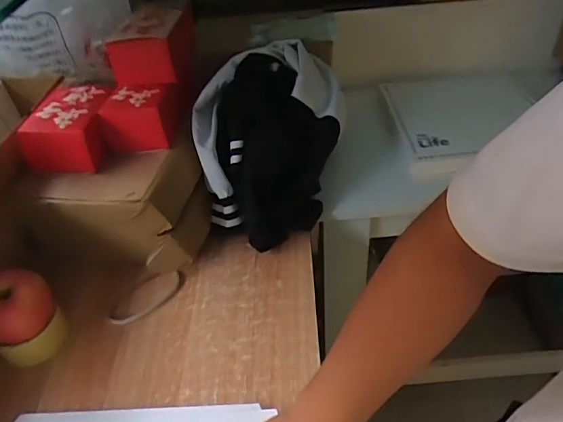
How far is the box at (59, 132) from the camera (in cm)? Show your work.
Edges: (17, 132), (101, 132)
Real span ≈ 12.0 cm
Span in pixels = 101 − 17 = 84 px
Focal length ≈ 460 px
Depth = focal length × real span / span in pixels = 460 × 12.0 / 84 = 65.7 cm
